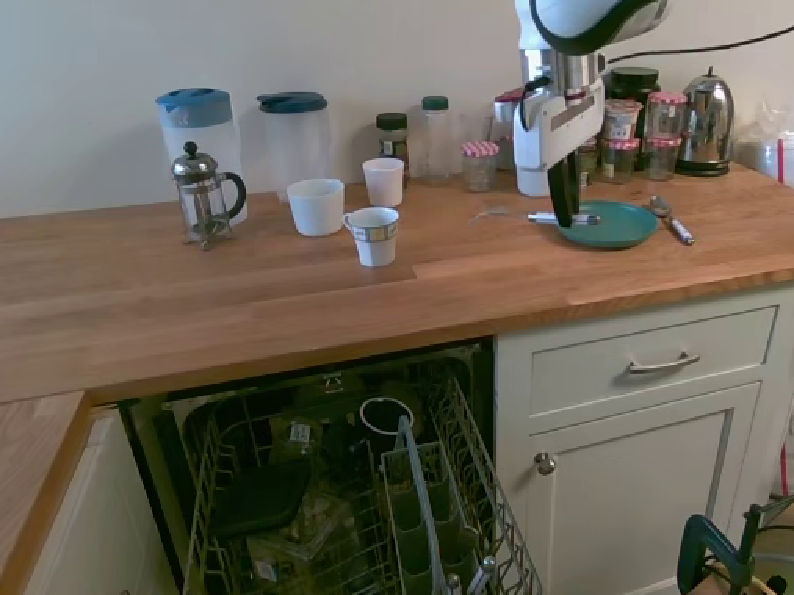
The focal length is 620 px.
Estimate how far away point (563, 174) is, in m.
0.755
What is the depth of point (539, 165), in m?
0.682
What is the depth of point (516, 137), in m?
0.682
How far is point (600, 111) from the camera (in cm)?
81.6
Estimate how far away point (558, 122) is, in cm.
71.3
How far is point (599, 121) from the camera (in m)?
0.816
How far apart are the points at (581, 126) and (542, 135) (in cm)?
11.2
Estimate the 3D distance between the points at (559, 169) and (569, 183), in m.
0.027
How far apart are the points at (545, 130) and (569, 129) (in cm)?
6.5
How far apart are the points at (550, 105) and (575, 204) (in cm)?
15.7
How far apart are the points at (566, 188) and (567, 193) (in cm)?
0.8
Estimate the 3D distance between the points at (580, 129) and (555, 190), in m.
0.080
